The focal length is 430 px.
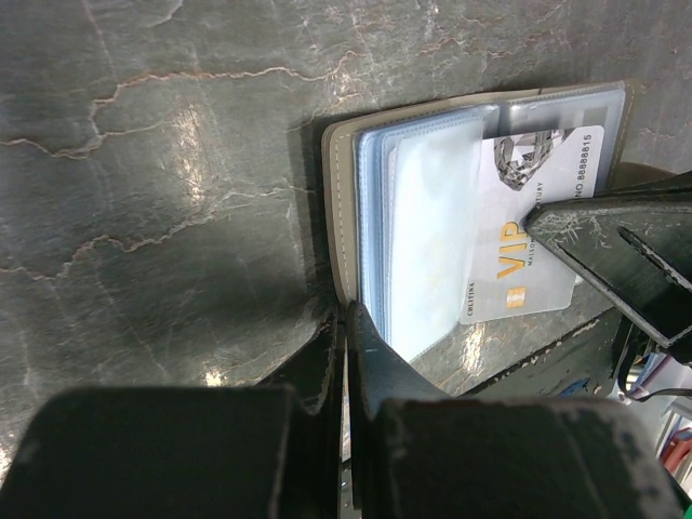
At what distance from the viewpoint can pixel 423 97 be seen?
0.476ft

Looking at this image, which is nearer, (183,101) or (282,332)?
(183,101)

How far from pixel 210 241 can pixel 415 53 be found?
0.089 meters

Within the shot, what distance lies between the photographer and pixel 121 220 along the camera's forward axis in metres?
0.101

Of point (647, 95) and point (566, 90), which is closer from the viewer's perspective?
point (566, 90)

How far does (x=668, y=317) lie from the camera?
178 millimetres

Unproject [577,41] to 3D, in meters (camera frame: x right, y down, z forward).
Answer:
(0.102, -0.099, 0.190)

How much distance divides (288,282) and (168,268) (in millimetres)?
38

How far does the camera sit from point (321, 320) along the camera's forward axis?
0.152m

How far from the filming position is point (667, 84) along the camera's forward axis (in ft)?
0.872

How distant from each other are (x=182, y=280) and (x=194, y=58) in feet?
0.184

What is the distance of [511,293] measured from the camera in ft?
0.637

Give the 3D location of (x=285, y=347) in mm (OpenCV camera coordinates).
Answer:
(-23, 30, 146)

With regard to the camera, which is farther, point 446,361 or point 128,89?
point 446,361

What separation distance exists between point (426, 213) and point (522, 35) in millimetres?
86

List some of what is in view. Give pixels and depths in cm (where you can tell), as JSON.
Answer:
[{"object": "white credit card", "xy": [519, 261], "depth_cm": 18.6}, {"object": "clear sleeves", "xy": [422, 216]}]

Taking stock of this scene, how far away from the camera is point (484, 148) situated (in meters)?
0.156

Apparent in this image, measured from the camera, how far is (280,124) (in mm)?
117
